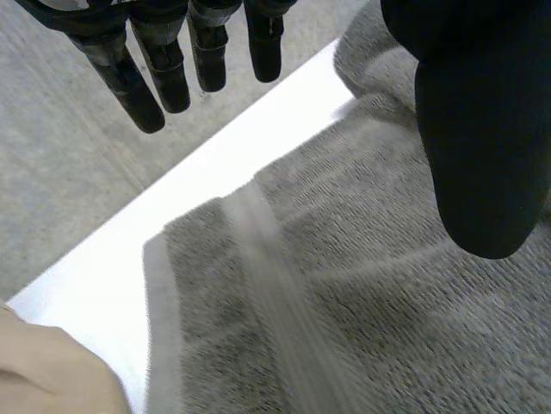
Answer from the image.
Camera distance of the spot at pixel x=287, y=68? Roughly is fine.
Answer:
74 cm
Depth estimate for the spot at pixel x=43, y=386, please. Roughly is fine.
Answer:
21 cm
